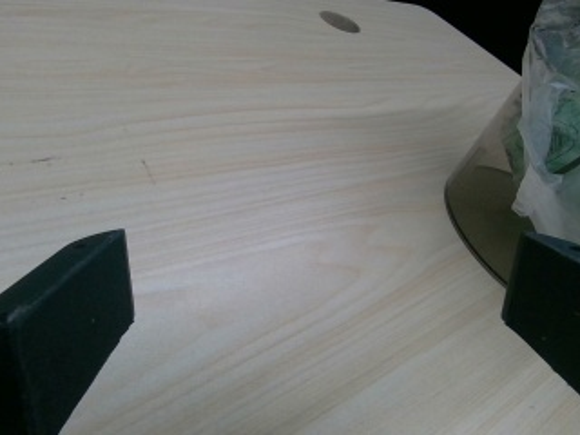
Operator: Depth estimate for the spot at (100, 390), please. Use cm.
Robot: About 13.1cm
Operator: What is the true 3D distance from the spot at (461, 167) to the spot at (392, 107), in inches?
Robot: About 3.9in
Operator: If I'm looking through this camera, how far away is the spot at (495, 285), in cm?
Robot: About 23.7cm
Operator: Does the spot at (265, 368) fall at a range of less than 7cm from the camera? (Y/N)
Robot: N
